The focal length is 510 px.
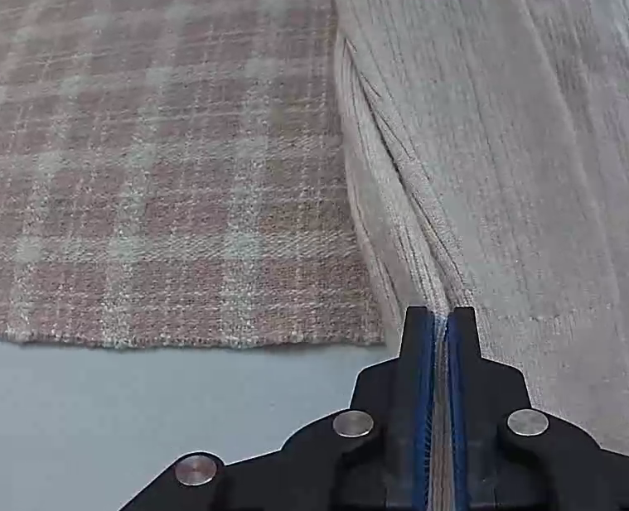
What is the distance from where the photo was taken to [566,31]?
0.154 metres

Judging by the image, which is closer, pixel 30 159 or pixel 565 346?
pixel 565 346

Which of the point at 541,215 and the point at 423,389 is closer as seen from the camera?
the point at 423,389

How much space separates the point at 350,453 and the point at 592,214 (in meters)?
0.107

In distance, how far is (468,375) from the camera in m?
0.089

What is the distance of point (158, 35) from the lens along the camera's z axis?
0.191 metres

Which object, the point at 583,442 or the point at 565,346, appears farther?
the point at 565,346

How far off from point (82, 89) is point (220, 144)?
0.071m

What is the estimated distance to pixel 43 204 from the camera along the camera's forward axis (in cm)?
17.3

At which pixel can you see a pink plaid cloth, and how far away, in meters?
(102, 89), 0.186 meters

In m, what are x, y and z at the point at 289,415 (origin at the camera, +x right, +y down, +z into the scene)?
(-0.009, 0.046, 0.143)

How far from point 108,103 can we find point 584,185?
6.88 inches

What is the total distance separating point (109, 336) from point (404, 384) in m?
0.107

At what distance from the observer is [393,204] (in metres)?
0.129

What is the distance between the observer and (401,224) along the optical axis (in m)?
0.127

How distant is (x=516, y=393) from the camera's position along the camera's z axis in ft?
0.270

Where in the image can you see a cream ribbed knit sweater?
(575,58)

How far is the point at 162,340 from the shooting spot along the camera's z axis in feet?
0.507

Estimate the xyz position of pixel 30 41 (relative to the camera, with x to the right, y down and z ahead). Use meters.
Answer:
(-0.142, -0.091, 0.200)
